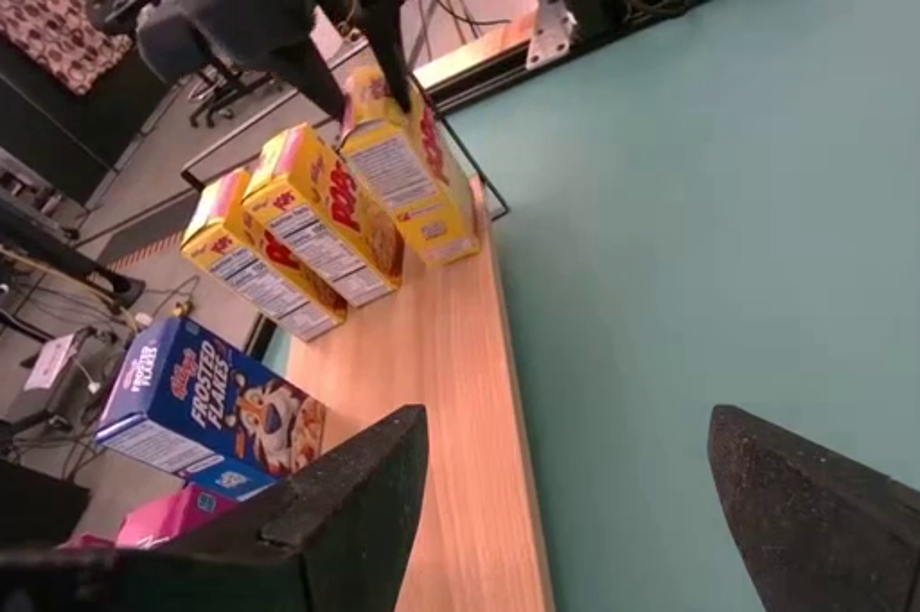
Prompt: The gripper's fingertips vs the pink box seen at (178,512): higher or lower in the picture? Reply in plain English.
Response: In the picture, the gripper's fingertips appear higher than the pink box seen at (178,512).

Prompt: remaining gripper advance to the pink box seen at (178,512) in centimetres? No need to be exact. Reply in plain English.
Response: 9 centimetres more.

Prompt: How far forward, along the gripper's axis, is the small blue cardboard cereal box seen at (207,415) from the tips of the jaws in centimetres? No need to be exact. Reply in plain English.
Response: 19 centimetres more.

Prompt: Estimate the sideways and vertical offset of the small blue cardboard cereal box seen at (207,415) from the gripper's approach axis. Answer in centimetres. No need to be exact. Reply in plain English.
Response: You'd move 18 centimetres left and 10 centimetres down.

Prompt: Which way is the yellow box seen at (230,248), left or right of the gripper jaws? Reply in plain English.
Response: Left, I think.

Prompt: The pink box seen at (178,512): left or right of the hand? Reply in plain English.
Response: Pretty sure it's left.

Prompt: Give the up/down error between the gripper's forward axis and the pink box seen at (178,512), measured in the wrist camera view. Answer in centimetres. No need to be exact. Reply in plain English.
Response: Around 9 centimetres down, I think.

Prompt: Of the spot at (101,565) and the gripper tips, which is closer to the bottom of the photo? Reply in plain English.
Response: The spot at (101,565) is nearer the bottom of the photo than the gripper tips.

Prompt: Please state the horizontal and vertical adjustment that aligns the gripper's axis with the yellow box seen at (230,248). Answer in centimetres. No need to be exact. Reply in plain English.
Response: You'd move 21 centimetres left and 3 centimetres down.

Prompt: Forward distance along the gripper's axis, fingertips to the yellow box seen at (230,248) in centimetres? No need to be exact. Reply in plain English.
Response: About 30 centimetres along the axis.

